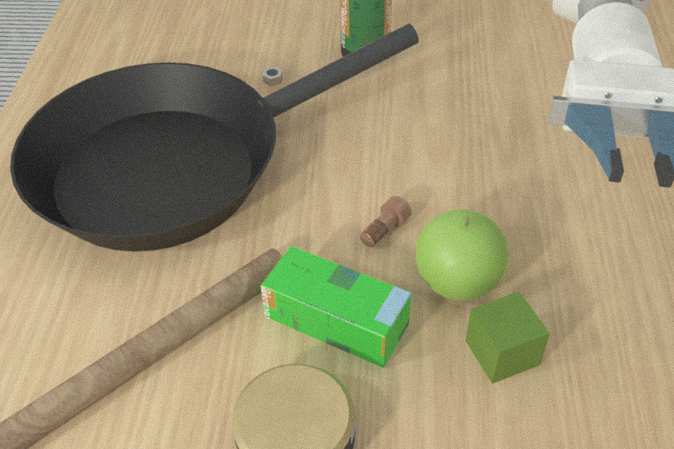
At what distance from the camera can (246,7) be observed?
3.152 ft

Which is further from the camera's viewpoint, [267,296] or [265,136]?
[265,136]

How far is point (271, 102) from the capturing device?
765mm

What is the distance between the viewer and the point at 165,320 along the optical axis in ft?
2.02

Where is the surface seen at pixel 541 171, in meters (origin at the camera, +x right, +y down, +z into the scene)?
(0.194, -0.050, 0.756)

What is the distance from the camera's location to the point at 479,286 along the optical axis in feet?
2.02

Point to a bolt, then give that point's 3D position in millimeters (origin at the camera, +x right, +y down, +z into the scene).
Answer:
[387,220], at (43, -3, 691)

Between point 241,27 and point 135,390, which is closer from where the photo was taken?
point 135,390

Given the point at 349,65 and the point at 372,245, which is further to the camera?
the point at 349,65

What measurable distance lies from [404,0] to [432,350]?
503 mm

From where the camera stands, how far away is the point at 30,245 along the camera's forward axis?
0.70 meters

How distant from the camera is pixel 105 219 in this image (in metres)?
0.72

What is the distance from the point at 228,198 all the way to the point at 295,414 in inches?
9.97

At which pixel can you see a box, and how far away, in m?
[337, 305], 0.601 m

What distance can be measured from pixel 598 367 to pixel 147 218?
40.2 centimetres

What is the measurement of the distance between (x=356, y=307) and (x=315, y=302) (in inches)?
1.22

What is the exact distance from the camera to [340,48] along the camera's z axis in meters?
0.90

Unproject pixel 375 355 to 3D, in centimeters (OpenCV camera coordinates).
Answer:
(2.9, 9.9, 60.4)

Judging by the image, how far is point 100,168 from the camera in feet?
2.52
